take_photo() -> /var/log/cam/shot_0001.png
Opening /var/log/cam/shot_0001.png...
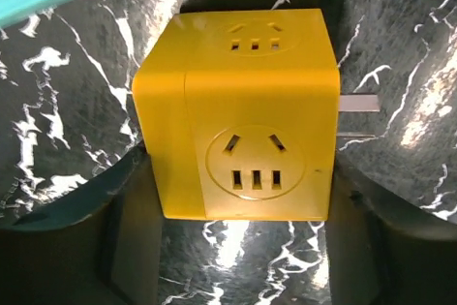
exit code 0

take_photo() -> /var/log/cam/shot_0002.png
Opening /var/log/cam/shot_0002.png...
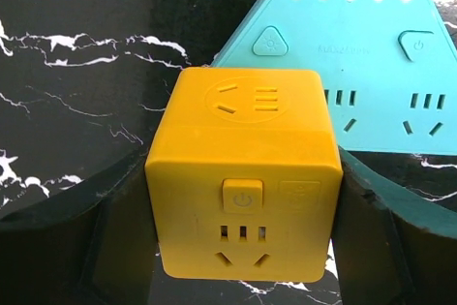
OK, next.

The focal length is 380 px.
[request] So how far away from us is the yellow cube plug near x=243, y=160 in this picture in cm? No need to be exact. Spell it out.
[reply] Eleven centimetres.
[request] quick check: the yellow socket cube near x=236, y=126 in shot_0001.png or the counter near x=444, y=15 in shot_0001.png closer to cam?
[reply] The yellow socket cube.
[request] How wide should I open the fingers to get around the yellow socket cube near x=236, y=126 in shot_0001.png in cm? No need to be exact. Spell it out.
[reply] Six centimetres.
